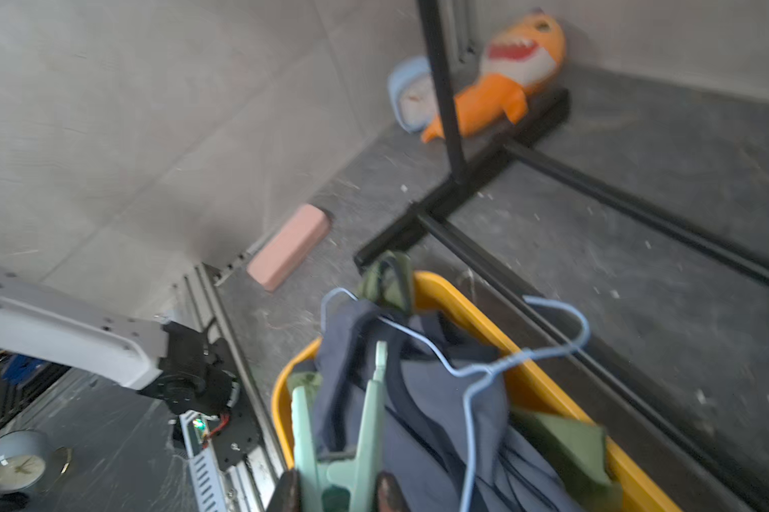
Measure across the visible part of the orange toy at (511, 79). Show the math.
Actual size ≈ 9.3 cm
Opposite edges: (483, 58), (530, 94)
Size in the image = sqrt((530 - 483)^2 + (94 - 58)^2) = 59 px
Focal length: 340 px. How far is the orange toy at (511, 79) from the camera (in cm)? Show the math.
Distance from the camera = focal length * actual size / size in the image = 340 * 9.3 / 59 = 53.6 cm
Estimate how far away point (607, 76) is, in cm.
51.4
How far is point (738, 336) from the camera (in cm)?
30.8
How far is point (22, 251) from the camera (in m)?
0.565
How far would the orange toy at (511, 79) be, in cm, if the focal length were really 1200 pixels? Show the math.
Distance from the camera = focal length * actual size / size in the image = 1200 * 9.3 / 59 = 189.2 cm
